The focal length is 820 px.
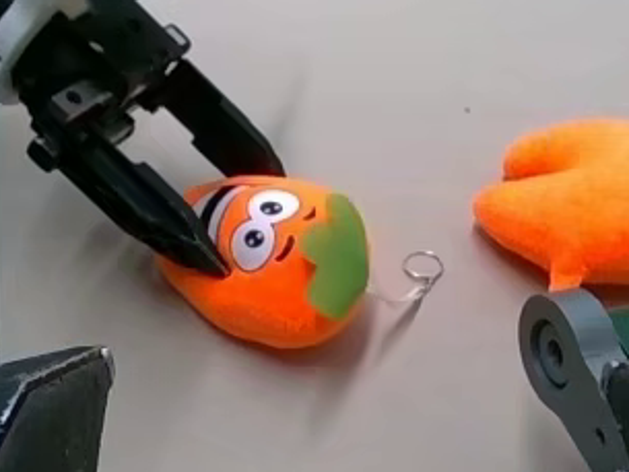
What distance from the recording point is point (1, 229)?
35.5 cm

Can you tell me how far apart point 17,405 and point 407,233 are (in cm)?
29.2

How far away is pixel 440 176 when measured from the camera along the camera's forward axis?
0.385m

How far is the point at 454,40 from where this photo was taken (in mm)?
481

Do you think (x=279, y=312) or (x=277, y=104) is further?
(x=277, y=104)

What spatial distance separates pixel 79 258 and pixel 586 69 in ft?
0.970

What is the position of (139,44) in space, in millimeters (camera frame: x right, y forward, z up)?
(-66, 315, 71)

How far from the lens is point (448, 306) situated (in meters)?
0.326

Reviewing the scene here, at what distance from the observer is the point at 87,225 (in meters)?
0.358

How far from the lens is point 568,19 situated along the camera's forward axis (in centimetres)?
50.6

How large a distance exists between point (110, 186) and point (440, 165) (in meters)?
0.163

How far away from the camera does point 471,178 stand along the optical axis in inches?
15.12

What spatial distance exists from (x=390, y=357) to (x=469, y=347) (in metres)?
0.031

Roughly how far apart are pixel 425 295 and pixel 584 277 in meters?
0.061

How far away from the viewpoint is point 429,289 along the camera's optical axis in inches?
13.05

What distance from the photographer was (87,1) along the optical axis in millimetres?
289

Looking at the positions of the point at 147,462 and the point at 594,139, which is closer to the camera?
the point at 147,462

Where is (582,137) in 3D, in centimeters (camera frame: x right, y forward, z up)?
(11.3, 35.2, 4.1)

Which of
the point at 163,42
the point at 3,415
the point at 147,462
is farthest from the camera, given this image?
the point at 163,42

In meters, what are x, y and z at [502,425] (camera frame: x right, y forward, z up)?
(0.066, 0.284, -0.067)

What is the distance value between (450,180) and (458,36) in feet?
0.446

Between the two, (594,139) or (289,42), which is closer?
(594,139)

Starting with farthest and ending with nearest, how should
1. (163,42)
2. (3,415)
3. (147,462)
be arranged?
(163,42), (147,462), (3,415)
